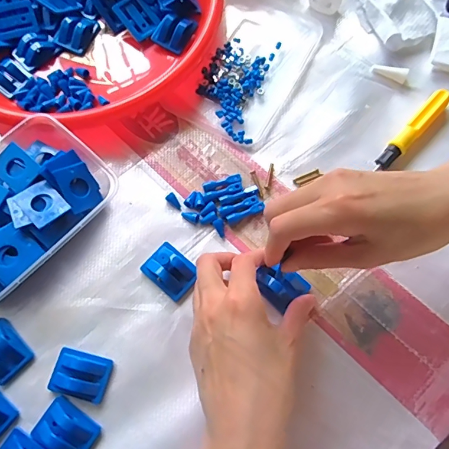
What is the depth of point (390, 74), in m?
0.415
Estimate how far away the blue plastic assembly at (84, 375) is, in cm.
33.3
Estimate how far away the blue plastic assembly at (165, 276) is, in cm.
36.0
